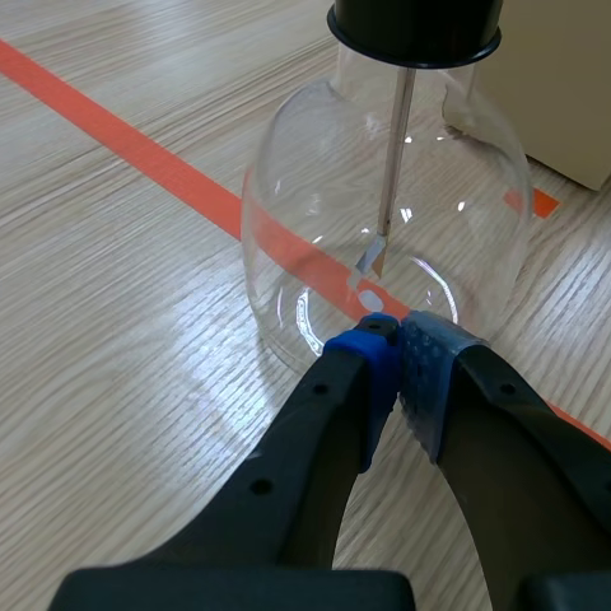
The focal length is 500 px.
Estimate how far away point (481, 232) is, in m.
0.15
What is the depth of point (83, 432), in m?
0.17
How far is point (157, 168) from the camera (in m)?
0.25
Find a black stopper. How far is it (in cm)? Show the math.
Pixel: (402, 32)
Edge pixels: (334, 34), (499, 34)
Apparent size = 499 - 334 = 165 px
Real size ≈ 3.7 cm
Distance = focal length * real size / apparent size = 500 * 3.7 / 165 = 11.2 cm
